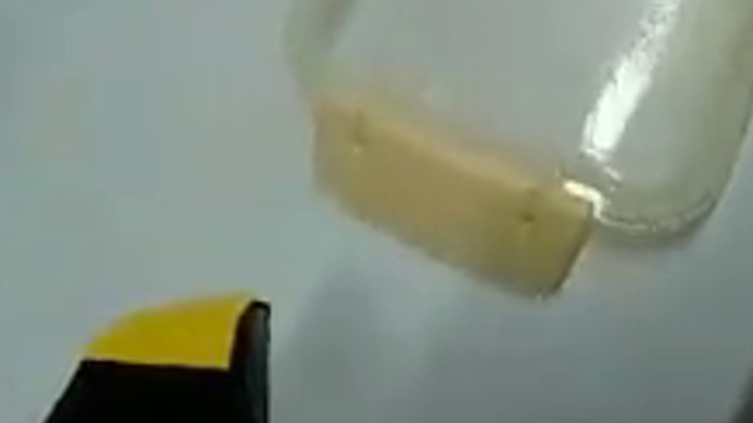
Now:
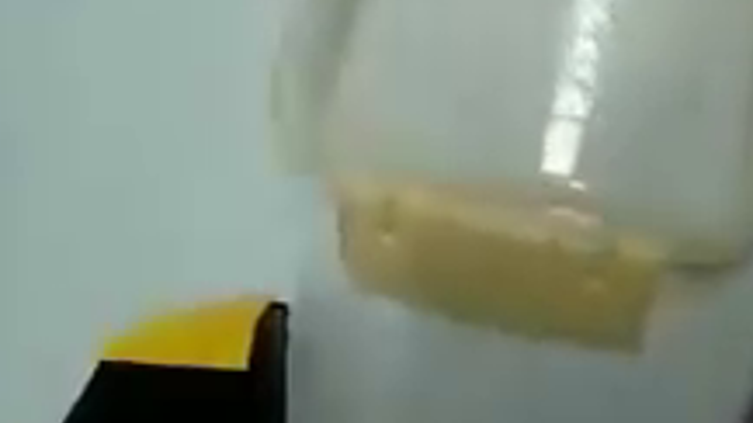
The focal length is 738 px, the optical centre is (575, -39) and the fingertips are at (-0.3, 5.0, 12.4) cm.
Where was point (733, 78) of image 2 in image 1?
[701, 71]
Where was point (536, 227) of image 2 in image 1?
[485, 161]
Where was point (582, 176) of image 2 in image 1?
[540, 128]
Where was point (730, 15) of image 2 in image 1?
[714, 22]
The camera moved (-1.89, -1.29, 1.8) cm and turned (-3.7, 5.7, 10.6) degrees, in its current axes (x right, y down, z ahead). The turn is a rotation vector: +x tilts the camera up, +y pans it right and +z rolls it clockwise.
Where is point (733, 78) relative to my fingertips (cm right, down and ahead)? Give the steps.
In image 1: (701, 71)
Lens distortion: small
Without the rotation = (701, 71) rotated by (3.7, -5.7, -10.6) degrees = (640, 4)
Disparity in x = 640 - 733 = -93 px
Pixels from centre = 640 - 575 = 65 px
Depth = (focal length × move right - pixels from centre × move ahead) / disparity = (738 × (-1.89) - 65 × 1.8) / (-93) = (-1394.82 - 117) / (-93) = -1511.82 / (-93) = 16.3 cm
Right of the camera = (x - centre x) × depth / focal length = (733 - 575) × 16.3 / 738 = 3.5 cm
Down from the camera = (y - centre y) × depth / focal length = (78 - (-39)) × 16.3 / 738 = 2.6 cm
From the fingertips = (right, down, depth) - fingertips = (3.5, 2.6, 16.3) - (-0.3, 5.0, 12.4) = (3.8, -2.4, 3.9) cm
Between the fingers? no
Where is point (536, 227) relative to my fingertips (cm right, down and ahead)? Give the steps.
In image 1: (485, 161)
Lens distortion: small
Without the rotation = (485, 161) rotated by (3.7, -5.7, -10.6) degrees = (446, 133)
Disparity in y = 133 - 227 = -94 px
Pixels from centre = 133 - (-39) = 172 px
Depth = (focal length × move down - pixels from centre × move ahead) / disparity = (738 × (-1.29) - 172 × 1.8) / (-94) = (-952.02 - 309.6) / (-94) = -1261.62 / (-94) = 13.4 cm
Right of the camera ≈ -0.8 cm
Down from the camera ≈ 5.1 cm
From the fingertips = (right, down, depth) - fingertips = (-0.8, 5.1, 13.4) - (-0.3, 5.0, 12.4) = (-0.5, 0.1, 1.0) cm
Between the fingers? maybe
